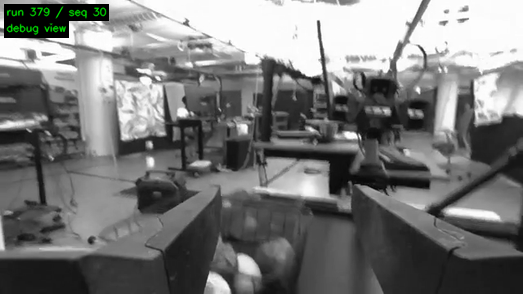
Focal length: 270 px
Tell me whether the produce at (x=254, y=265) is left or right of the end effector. left
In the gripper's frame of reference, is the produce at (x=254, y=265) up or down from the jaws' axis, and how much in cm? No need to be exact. 28 cm down
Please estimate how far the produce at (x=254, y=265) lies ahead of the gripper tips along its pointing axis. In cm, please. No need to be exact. 26 cm
